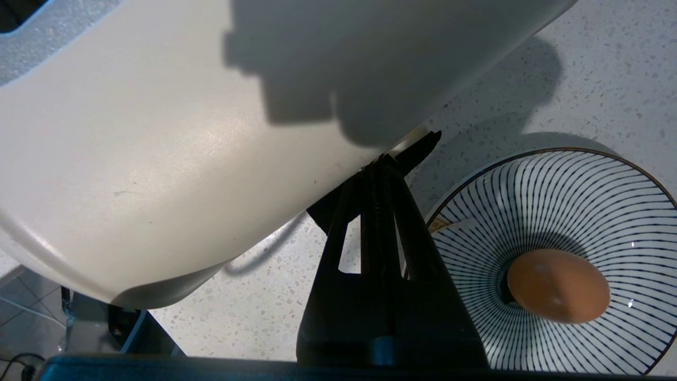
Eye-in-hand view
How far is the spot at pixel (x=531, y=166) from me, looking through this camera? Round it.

Roughly 20 cm.

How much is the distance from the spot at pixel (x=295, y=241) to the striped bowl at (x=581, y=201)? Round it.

18 cm

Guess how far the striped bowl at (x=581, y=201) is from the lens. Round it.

Approximately 21 cm.

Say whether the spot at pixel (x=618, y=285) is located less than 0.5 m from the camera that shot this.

Yes

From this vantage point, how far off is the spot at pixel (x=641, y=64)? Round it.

Maybe 21 cm.

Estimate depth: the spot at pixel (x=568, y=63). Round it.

Somewhere near 21 cm.

